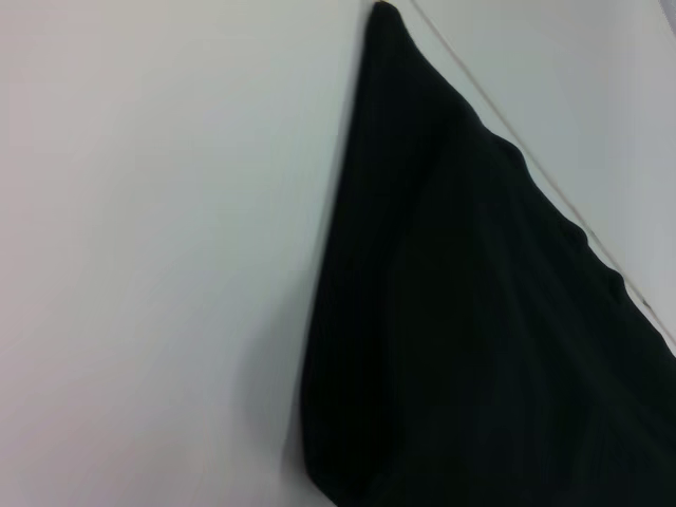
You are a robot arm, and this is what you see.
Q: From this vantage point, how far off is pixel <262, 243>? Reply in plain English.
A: About 202 mm.
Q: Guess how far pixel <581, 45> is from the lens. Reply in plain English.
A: Looks like 534 mm.
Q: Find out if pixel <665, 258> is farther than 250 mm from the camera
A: Yes
